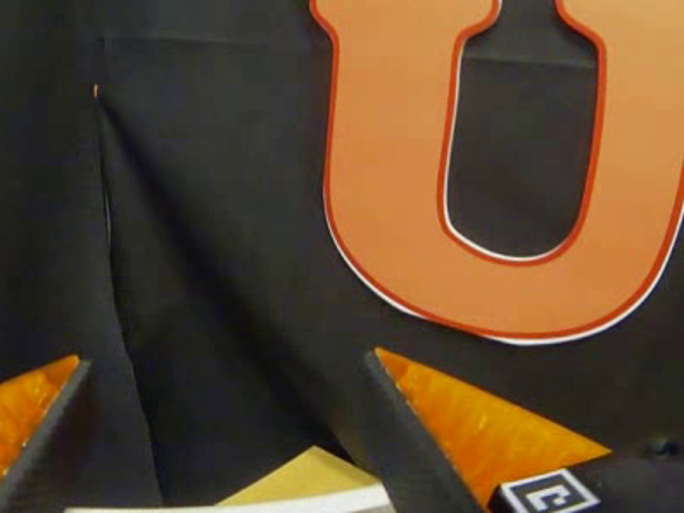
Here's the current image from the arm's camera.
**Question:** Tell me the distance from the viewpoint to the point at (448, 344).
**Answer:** 47.5 centimetres.

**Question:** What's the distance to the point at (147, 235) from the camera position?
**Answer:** 60.8 centimetres.

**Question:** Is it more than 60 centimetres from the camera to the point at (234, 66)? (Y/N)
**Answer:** N.

